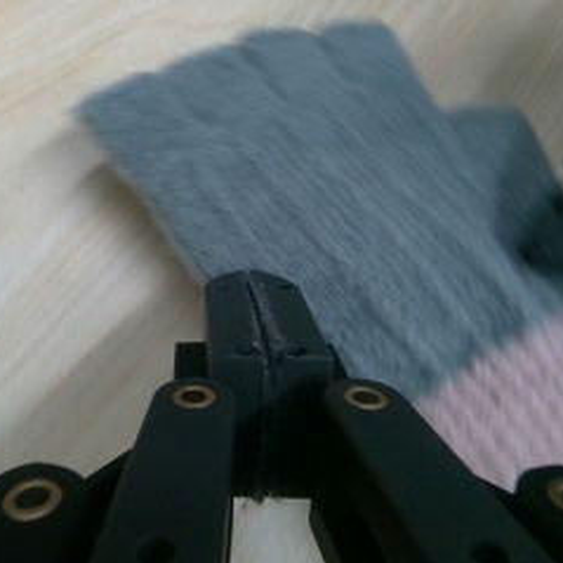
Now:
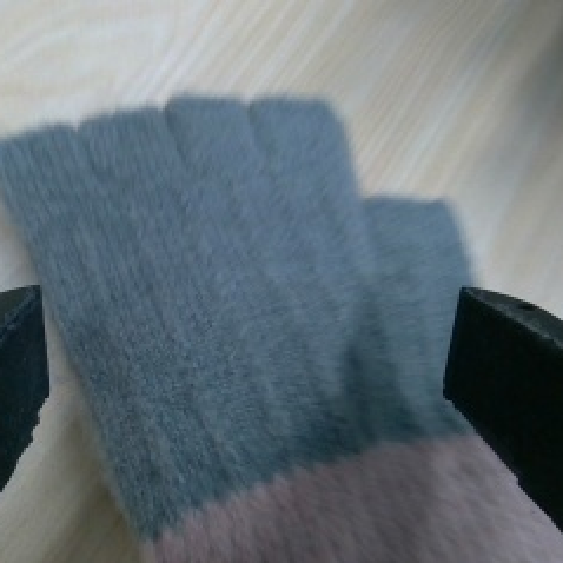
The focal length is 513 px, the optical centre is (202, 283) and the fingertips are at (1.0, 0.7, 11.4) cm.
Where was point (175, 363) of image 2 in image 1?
[345, 282]
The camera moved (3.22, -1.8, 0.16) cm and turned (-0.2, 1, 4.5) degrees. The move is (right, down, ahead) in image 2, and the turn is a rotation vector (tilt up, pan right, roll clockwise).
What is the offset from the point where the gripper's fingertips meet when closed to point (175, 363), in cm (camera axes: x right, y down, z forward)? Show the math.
In image 1: (345, 282)
Lens distortion: small
Corrected for the turn = (345, 282) rotated by (0.2, -1, -4.5) degrees = (335, 269)
Disparity in x = 335 - 175 = 160 px
Pixels from centre = 335 - 202 = 133 px
Depth = (focal length · move right - pixels from centre · move ahead) / disparity = (513 · 3.22 - 133 · 0.16) / 160 = (1651.86 - 21.28) / 160 = 1630.58 / 160 = 10.2 cm
Right of the camera = (x - centre x) · depth / focal length = (175 - 202) · 10.2 / 513 = -0.5 cm
Down from the camera = (y - centre y) · depth / focal length = (363 - 283) · 10.2 / 513 = 1.6 cm
Offset = (right, down, depth) - fingertips = (-0.5, 1.6, 10.2) - (1.0, 0.7, 11.4) = (-1.5, 0.9, -1.2) cm
Would the fingertips close on that exact spot? yes
